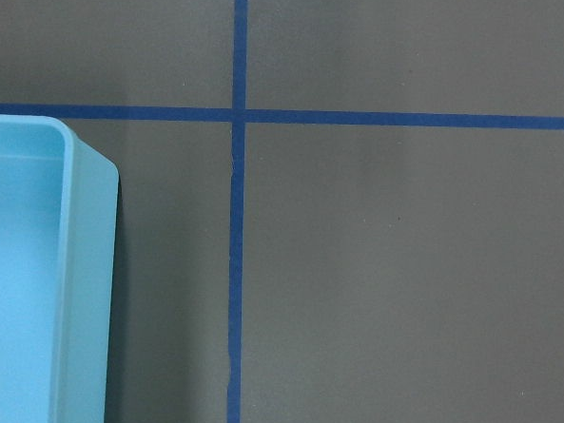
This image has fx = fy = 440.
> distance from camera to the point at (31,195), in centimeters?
approx. 32 cm
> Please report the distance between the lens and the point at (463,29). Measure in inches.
approx. 14 in
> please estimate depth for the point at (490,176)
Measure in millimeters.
approx. 345 mm
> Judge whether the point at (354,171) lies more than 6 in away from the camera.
yes
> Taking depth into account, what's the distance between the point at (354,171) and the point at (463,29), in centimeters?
approx. 14 cm
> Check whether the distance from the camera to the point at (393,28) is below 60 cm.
yes
